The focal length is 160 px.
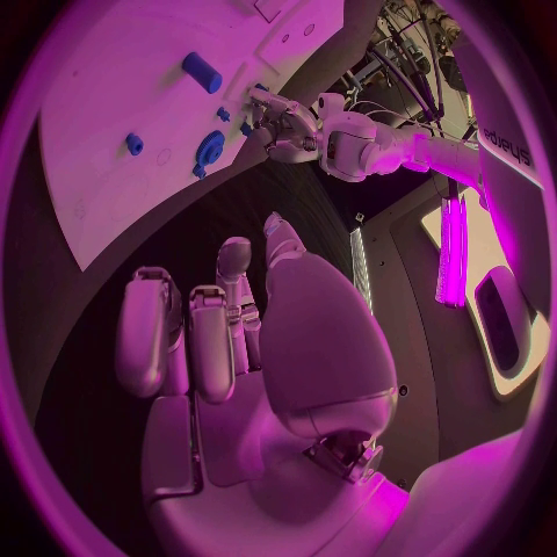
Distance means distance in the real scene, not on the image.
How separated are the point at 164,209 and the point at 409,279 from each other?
2.032 m

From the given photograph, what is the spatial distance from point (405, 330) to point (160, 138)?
1.785 m

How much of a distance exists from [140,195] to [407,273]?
210.6 cm

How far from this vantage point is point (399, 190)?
2032 mm

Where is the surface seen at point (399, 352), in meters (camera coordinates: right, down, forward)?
(1.136, 0.534, 1.091)

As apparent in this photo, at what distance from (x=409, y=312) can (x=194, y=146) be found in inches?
71.37

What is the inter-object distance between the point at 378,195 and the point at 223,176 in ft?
9.248

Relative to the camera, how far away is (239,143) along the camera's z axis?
0.328 metres

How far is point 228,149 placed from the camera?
1.003 ft

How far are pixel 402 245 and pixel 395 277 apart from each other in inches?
17.82

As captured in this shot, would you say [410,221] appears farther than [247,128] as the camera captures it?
Yes

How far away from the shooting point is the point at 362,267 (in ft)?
6.609

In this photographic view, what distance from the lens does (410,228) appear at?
1.640m

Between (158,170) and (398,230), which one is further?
(398,230)

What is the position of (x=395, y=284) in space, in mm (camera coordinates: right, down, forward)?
(1369, 57, 1466)

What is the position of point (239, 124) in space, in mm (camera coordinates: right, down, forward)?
(-71, -252, 257)

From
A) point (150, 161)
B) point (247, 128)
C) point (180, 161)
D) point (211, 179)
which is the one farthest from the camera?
point (211, 179)

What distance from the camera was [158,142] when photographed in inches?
5.00

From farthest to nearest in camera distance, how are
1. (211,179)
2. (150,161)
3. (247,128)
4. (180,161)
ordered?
(211,179) → (247,128) → (180,161) → (150,161)

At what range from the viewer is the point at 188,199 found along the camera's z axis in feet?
1.080

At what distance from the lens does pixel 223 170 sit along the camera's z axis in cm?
38.9

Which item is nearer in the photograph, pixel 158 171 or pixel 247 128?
pixel 158 171

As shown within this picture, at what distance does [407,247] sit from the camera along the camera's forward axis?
5.058 ft
